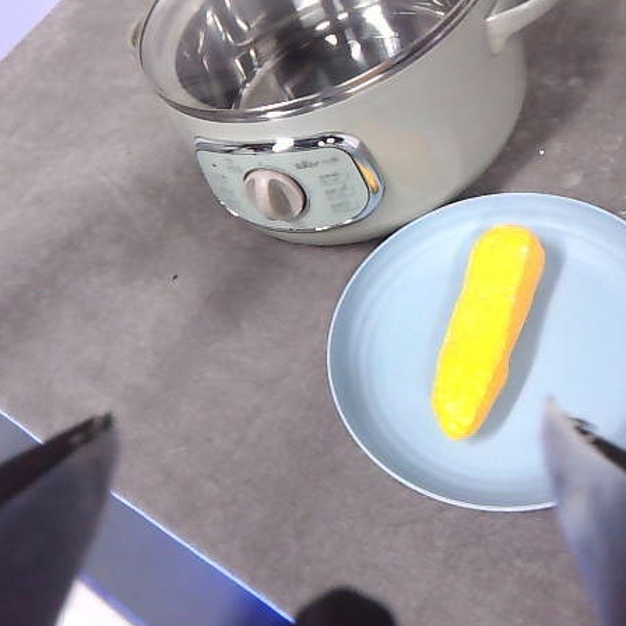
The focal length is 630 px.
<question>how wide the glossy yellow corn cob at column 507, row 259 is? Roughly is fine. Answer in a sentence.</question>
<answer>The estimated width of the glossy yellow corn cob at column 507, row 259 is 37 mm.</answer>
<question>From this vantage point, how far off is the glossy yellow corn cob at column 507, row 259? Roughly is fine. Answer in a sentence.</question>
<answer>The distance between the lens and the glossy yellow corn cob at column 507, row 259 is 358 mm.</answer>
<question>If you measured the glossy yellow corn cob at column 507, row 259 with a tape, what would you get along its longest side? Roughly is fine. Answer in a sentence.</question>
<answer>The actual length of the glossy yellow corn cob at column 507, row 259 is close to 127 mm.</answer>
